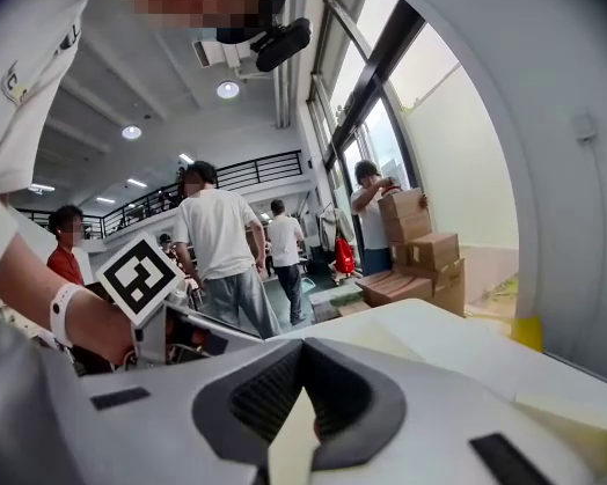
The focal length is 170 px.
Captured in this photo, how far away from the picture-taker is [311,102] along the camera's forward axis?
12.906 feet

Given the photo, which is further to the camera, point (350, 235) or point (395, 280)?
point (350, 235)

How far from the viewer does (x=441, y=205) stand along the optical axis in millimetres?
1247

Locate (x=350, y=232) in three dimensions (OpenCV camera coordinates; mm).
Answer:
(856, -194, 3140)

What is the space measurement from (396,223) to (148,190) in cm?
719.9

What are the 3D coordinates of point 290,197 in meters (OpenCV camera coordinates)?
(-0.412, -1.416, 5.391)

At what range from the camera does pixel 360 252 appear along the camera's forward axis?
10.063ft

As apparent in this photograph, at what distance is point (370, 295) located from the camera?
1.000 metres

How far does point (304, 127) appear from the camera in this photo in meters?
4.022

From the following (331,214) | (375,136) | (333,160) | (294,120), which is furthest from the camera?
(294,120)

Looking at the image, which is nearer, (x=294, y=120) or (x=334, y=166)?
(x=334, y=166)

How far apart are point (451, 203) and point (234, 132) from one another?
19.655ft

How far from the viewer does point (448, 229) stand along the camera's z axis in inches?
48.25

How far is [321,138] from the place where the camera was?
12.865 feet

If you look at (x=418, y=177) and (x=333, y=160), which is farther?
(x=333, y=160)

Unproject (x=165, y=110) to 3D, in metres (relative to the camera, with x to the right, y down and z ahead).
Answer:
(-4.211, -4.122, 3.823)

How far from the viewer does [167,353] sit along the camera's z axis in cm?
11.7

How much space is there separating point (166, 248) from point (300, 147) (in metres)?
4.537

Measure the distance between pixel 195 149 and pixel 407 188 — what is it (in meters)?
6.151

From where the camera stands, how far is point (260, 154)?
199.22 inches

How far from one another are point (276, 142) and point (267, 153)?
456mm

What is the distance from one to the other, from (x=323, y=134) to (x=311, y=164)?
778mm

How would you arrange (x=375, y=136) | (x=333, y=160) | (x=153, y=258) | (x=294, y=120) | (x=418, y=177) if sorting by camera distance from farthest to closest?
1. (x=294, y=120)
2. (x=333, y=160)
3. (x=375, y=136)
4. (x=418, y=177)
5. (x=153, y=258)
